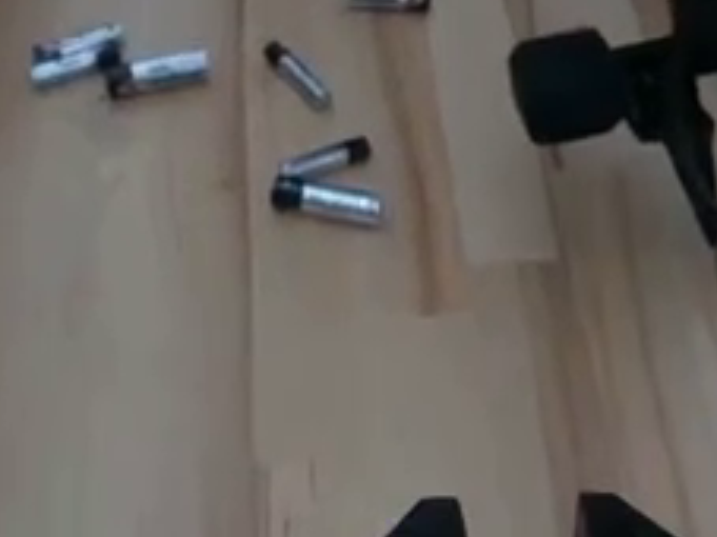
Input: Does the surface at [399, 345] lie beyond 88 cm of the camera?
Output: No.
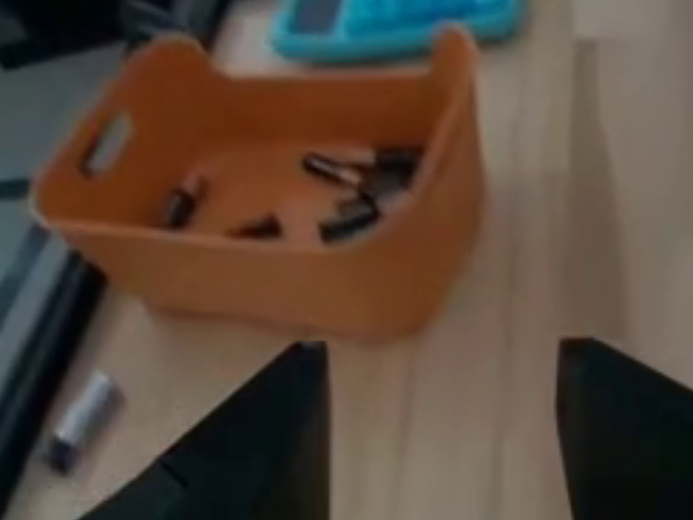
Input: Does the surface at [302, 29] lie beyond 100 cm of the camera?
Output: No.
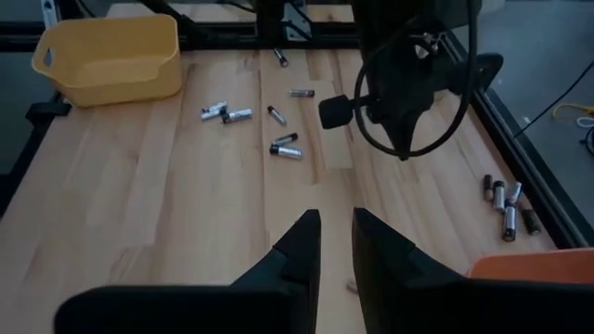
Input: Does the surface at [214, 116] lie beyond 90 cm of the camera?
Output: No.
